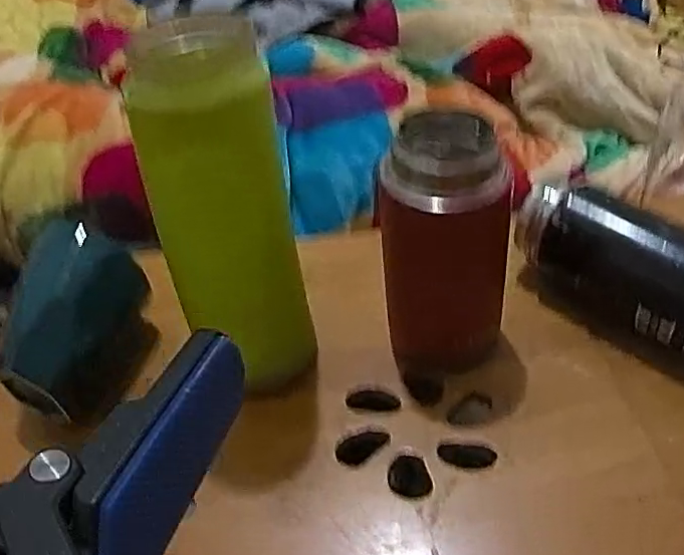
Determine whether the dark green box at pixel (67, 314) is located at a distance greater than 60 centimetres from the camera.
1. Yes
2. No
2.
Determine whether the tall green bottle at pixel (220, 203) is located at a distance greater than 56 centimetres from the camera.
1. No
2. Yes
1.
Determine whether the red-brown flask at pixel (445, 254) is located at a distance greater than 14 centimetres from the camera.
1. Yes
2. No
1.
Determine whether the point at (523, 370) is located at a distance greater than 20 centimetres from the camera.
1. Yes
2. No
1.
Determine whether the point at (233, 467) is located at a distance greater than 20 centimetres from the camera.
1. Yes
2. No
1.
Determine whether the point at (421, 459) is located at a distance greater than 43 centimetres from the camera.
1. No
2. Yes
1.
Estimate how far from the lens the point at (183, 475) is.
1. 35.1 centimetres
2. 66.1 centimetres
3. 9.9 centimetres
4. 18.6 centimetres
3.
